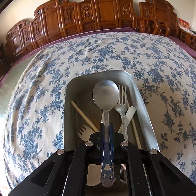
farther from viewpoint the blue floral cloth at pixel 167,75 vs the steel spoon at pixel 106,94: The blue floral cloth.
the grey metal tray at pixel 143,108/the wooden fork at pixel 85,133 farther from lens: The wooden fork.
depth order the spot at 53,88 vs the pale wooden knife at pixel 129,113 - farther: The spot at 53,88.
the spot at 144,122 distance from lens: 12.5 centimetres.
